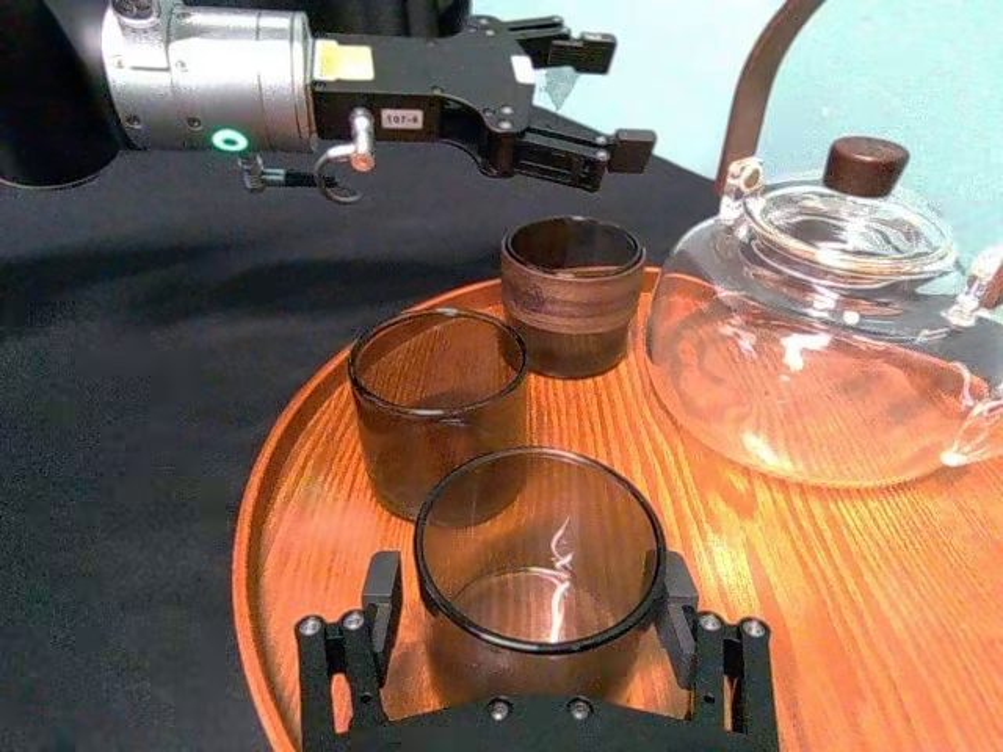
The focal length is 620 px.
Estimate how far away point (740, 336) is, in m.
0.23
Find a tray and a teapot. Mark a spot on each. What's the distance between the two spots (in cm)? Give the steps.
Tray: at (875, 586), depth ≈ 21.5 cm
Teapot: at (823, 337), depth ≈ 22.1 cm
Offset across the image ≈ 9.0 cm
Depth offset = 22.1 − 21.5 = 0.6 cm
Straight-line distance = √(offset across the image² + depth offset²) = √(9.0² + 0.6²) = 9.0 cm
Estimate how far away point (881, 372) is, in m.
0.22
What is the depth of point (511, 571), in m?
0.20
